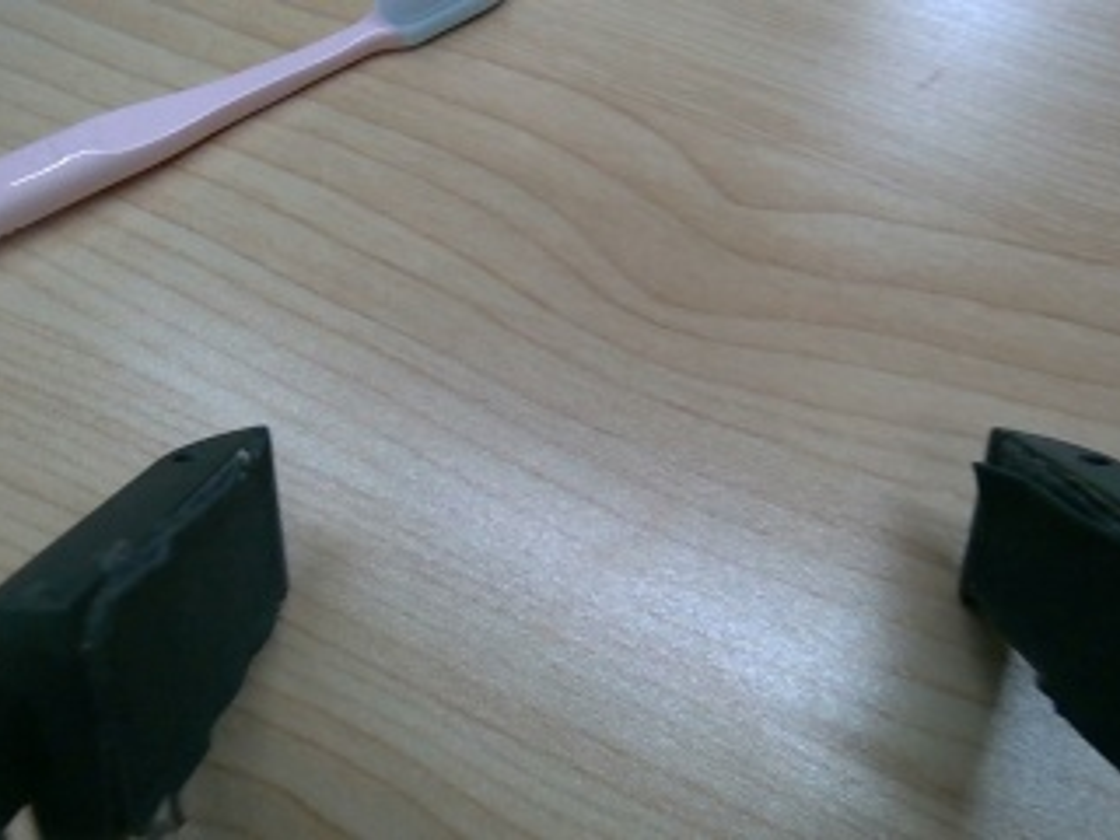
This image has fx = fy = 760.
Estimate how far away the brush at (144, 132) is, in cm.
13.1
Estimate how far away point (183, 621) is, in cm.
6.4
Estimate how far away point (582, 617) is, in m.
0.10
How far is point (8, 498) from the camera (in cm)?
10.6
